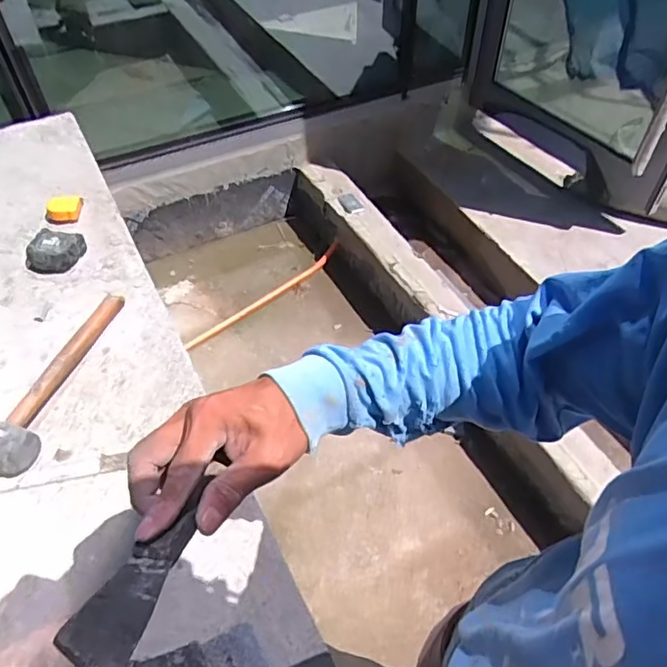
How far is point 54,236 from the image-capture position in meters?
1.06

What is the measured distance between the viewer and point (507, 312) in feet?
1.43

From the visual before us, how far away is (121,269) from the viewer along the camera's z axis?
1.05m

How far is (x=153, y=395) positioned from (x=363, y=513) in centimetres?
84.9

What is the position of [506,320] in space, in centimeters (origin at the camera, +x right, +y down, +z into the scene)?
(13.4, -1.0, 43.1)

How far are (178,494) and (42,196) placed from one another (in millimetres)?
1127

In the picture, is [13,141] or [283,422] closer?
[283,422]

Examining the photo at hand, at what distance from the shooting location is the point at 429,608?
1.32 meters

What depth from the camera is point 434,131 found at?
2.42 meters

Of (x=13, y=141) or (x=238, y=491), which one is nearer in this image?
(x=238, y=491)

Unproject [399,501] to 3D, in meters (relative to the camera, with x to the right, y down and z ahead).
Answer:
(0.181, 0.458, 1.538)

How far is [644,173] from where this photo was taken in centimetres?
180.3

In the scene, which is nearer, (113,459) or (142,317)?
(113,459)

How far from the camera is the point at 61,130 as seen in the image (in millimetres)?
1420

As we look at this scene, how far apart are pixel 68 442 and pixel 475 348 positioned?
634mm

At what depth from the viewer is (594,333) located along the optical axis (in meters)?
0.35

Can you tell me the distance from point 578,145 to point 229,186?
4.392 ft

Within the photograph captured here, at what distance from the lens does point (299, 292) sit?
2060mm

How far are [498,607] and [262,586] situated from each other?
0.33 m

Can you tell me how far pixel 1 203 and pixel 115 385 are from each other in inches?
24.85

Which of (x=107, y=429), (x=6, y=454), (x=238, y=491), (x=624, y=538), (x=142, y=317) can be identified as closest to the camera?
(x=624, y=538)

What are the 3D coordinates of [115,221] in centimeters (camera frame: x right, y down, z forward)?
(-44.5, -22.8, 115.3)

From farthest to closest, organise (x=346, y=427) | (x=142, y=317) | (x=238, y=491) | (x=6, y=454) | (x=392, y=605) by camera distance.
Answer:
(x=392, y=605) → (x=142, y=317) → (x=6, y=454) → (x=346, y=427) → (x=238, y=491)
